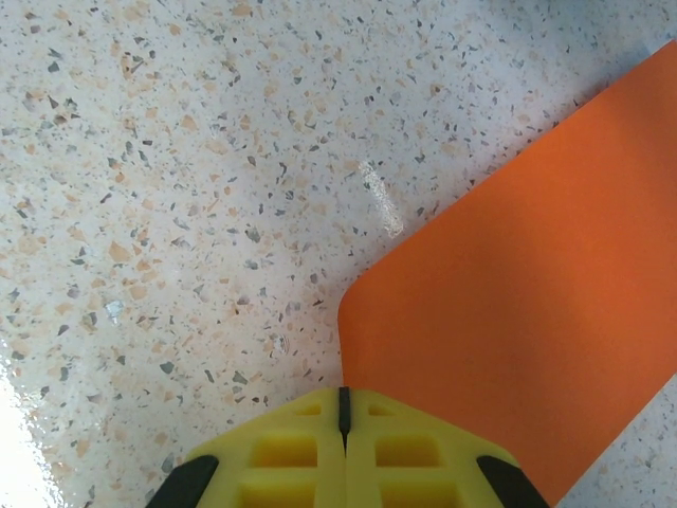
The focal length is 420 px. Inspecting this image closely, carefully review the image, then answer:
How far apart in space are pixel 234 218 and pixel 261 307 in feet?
0.082

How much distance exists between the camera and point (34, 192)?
0.096 metres

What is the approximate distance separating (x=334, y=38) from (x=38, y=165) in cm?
8.9

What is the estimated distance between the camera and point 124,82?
0.105 metres

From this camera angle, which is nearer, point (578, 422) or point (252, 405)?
point (252, 405)

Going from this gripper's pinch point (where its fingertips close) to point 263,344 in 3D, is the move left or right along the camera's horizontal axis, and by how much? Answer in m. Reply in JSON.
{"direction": "left", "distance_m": 0.022}

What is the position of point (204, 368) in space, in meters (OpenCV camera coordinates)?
(-0.034, 0.028, 0.105)

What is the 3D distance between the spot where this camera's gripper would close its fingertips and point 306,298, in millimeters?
34

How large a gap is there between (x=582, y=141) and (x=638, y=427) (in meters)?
0.107

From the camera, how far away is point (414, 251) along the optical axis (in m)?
0.123

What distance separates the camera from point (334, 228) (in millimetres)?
120

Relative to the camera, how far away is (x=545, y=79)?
0.154m

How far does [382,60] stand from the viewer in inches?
5.18

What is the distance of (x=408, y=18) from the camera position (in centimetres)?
13.7

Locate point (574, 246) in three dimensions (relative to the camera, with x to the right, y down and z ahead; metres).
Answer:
(0.080, -0.004, 0.140)

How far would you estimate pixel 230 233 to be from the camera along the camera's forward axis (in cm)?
11.0

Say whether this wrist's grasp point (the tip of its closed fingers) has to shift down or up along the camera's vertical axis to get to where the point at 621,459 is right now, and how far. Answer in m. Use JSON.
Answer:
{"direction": "down", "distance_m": 0.038}

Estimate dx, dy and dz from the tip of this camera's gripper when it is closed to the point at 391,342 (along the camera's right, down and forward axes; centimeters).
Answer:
(1.3, -1.1, 2.3)

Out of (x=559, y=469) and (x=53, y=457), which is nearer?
(x=53, y=457)

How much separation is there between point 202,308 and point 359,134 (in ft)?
0.223

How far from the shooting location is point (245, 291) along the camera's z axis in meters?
0.110

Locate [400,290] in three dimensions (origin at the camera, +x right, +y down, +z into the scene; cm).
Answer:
(1.7, 0.9, 11.9)

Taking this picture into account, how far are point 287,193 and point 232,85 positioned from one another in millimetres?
34

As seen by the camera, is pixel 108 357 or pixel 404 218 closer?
pixel 108 357

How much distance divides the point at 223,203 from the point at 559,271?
10.8 cm
